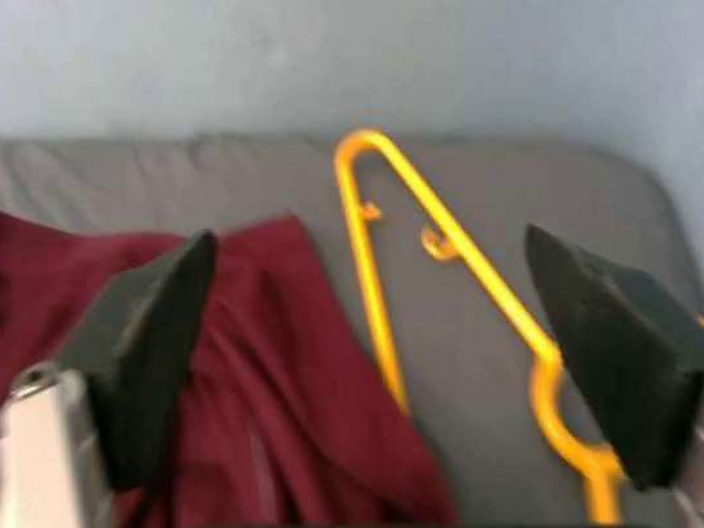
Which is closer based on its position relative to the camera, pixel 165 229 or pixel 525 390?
pixel 525 390

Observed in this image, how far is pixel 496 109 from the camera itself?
41.6cm

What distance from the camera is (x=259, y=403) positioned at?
0.884 feet

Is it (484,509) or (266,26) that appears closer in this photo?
(484,509)

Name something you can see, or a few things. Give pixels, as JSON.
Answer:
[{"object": "yellow hanger", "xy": [444, 251]}]

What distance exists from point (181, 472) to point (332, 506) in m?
0.096

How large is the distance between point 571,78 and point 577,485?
10.50 inches

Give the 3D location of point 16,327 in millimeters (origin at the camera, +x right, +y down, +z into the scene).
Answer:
(-252, 36, 304)

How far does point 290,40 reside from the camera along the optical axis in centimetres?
41.5

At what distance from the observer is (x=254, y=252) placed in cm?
33.4

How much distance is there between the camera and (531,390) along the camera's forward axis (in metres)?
0.259

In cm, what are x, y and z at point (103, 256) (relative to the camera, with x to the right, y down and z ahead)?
(-20.0, -0.4, 33.0)

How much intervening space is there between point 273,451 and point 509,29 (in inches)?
12.53

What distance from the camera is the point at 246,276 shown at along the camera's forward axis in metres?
0.316

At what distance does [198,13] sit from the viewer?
415 mm

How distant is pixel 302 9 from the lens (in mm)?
391

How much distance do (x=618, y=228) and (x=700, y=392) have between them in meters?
0.269
